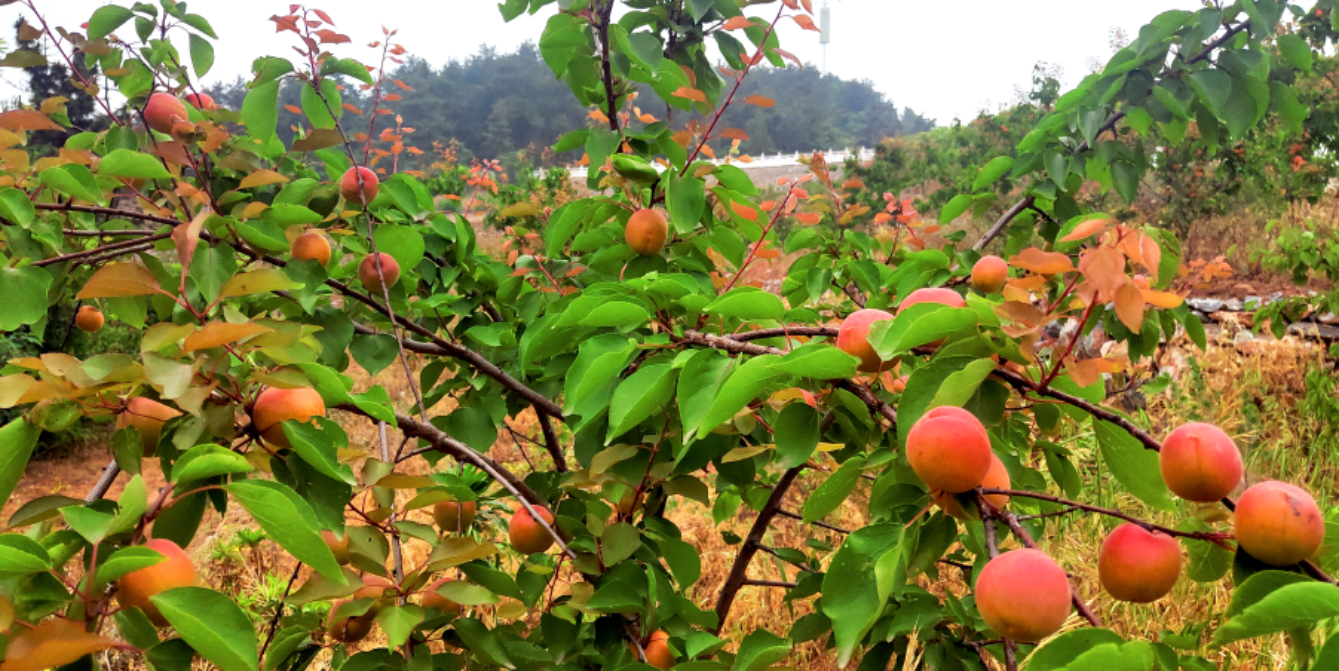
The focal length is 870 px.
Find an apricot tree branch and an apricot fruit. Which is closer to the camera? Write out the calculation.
Apricot tree branch: at (474, 460), depth ≈ 62.1 cm
Apricot fruit: at (1023, 596), depth ≈ 37.9 cm
Comparison: 37.9 < 62.1
Closer: apricot fruit
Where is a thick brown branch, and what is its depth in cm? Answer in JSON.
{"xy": [751, 547], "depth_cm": 76.6}
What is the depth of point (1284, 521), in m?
0.362
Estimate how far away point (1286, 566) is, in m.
0.374
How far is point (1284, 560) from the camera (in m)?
0.364
